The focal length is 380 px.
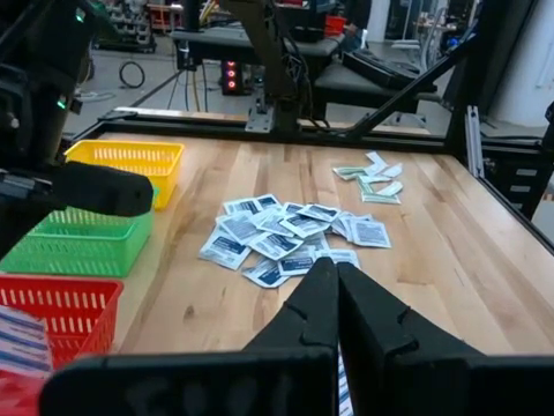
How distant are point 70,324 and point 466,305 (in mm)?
345

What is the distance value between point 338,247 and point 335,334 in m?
0.341

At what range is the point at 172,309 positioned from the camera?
32.5 cm

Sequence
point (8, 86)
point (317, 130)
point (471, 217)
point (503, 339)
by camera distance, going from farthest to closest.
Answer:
point (317, 130) → point (471, 217) → point (503, 339) → point (8, 86)

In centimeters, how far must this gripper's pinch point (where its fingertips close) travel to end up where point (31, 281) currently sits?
29.1

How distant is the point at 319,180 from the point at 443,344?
46.6 centimetres

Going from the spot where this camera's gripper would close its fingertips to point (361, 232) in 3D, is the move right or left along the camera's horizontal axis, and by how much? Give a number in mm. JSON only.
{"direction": "right", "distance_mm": 79}

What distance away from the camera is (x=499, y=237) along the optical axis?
0.423 m

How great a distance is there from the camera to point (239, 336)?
30.3cm

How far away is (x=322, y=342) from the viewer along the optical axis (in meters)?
0.060

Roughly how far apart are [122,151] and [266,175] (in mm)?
199

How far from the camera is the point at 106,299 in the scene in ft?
0.997

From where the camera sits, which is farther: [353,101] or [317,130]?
[353,101]

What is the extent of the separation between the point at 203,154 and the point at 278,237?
22.9 centimetres

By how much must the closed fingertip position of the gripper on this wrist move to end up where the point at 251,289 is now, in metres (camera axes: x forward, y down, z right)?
(0.238, 0.055, -0.042)

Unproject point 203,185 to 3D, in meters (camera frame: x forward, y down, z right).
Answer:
(0.499, -0.029, -0.095)

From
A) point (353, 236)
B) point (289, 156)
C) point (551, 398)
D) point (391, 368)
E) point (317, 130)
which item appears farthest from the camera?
point (317, 130)

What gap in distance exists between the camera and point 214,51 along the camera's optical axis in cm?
82.2

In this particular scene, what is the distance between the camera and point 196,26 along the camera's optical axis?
84.2cm

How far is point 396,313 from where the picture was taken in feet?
0.234

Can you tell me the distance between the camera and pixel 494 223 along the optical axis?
1.461 ft

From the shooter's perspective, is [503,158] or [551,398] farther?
[503,158]

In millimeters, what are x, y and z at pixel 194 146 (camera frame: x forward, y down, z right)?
(595, -96, -127)

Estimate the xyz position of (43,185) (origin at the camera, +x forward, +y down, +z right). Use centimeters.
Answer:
(23.4, -1.3, -14.0)

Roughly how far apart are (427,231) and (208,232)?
0.252m

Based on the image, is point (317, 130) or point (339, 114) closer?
point (317, 130)

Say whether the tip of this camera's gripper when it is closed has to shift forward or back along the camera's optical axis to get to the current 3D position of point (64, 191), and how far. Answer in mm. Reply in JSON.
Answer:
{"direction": "forward", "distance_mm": 123}
